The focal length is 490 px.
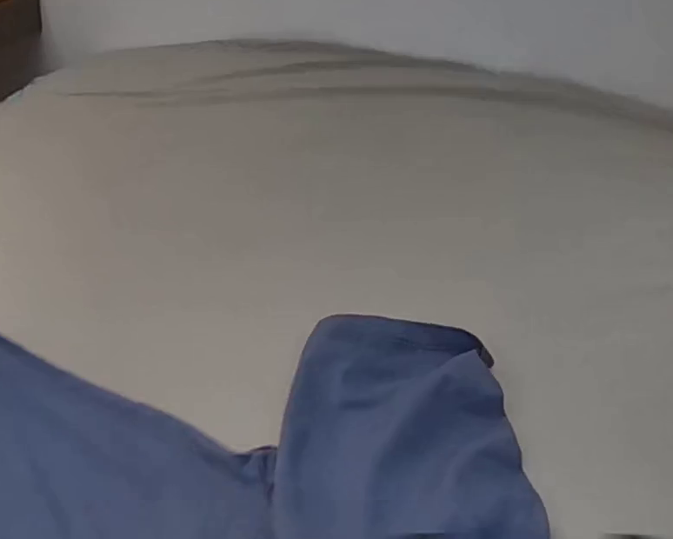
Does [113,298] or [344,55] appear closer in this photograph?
[113,298]

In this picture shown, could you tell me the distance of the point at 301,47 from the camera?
1089 millimetres

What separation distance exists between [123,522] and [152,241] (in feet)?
1.001

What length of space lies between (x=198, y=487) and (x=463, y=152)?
52.1 centimetres

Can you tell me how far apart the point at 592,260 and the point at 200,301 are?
37.3cm

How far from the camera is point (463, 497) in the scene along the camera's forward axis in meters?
0.249

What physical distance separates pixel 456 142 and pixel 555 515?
1.759 feet

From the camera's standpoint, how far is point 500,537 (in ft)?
0.759

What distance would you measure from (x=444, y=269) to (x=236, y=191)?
276mm

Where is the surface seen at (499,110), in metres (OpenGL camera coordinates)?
(0.255, 0.272, -0.775)

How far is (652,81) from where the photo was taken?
85.0 centimetres

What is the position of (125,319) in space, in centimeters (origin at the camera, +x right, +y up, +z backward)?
(-19.1, -3.7, -42.7)

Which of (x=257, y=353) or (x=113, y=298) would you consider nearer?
(x=257, y=353)

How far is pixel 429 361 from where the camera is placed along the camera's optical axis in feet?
1.058

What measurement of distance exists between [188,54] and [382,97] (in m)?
0.602

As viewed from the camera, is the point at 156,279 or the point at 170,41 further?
the point at 170,41

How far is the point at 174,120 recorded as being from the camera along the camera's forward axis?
2.622 ft

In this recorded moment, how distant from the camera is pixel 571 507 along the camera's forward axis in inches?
9.73

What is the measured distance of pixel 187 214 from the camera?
55.5 cm

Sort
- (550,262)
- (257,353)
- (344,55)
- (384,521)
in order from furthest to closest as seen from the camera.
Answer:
(344,55)
(550,262)
(257,353)
(384,521)

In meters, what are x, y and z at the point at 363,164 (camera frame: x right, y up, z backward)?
(0.030, 0.130, -0.618)

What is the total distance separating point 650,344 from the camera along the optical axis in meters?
0.343

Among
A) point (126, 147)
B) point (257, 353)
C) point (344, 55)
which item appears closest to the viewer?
point (257, 353)
